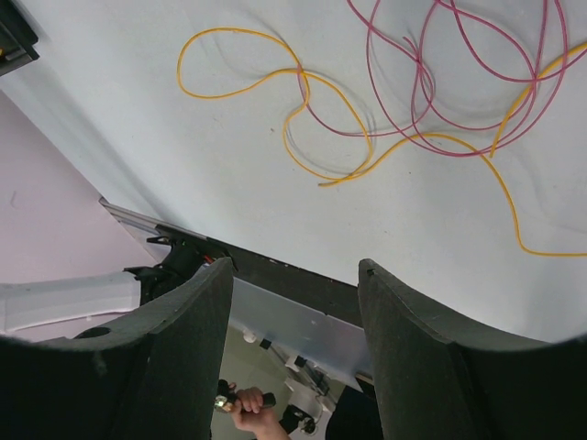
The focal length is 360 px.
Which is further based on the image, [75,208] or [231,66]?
[75,208]

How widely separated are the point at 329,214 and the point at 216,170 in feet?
0.494

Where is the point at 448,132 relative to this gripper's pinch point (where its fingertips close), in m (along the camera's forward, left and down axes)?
(0.082, -0.100, -0.075)

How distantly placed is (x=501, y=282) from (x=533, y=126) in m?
0.167

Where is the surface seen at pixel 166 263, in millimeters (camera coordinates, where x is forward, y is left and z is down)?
(651, 238, 75)

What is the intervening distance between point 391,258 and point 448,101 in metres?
0.200

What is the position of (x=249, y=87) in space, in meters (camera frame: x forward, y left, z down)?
(0.293, 0.039, -0.110)

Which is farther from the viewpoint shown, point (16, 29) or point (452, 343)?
point (16, 29)

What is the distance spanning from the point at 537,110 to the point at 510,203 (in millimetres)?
66

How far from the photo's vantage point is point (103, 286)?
54.6 centimetres

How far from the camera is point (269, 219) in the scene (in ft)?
1.502

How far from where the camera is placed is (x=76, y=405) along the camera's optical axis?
0.051m

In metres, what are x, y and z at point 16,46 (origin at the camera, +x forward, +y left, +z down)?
(0.379, 0.300, -0.188)

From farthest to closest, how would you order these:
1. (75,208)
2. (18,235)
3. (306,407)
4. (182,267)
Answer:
(306,407) > (75,208) > (18,235) > (182,267)

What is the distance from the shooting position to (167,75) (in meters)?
0.340

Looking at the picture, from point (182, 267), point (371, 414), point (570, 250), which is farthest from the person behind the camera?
point (371, 414)

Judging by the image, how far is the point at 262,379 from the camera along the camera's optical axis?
2.462 meters

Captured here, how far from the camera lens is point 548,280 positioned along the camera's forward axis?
28.7 cm

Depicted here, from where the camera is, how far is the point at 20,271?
732 millimetres

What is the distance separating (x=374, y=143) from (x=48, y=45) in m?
0.401

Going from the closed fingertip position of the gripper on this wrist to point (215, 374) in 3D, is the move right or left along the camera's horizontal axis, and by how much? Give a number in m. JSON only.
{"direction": "left", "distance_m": 0.026}

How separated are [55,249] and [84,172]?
0.198 metres

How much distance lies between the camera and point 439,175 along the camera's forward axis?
263 mm

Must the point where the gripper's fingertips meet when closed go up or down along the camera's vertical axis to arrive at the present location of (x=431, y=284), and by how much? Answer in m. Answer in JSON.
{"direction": "down", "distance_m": 0.049}

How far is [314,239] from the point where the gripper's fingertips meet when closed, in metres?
0.289

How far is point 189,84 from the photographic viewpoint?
1.093ft

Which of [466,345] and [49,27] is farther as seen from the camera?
[49,27]
